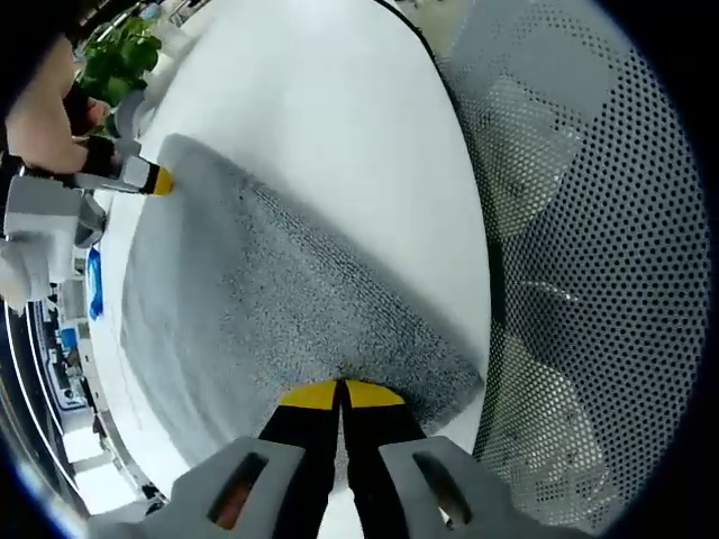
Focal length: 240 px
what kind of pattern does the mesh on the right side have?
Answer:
lots of small round holes
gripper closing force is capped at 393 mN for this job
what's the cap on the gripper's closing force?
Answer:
393 mN
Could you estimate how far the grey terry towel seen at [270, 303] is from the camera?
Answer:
roughly 131 millimeters
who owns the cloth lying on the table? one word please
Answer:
unknown
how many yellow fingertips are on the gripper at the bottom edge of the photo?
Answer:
there are two of them.
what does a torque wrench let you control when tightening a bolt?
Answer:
how much torque is applied
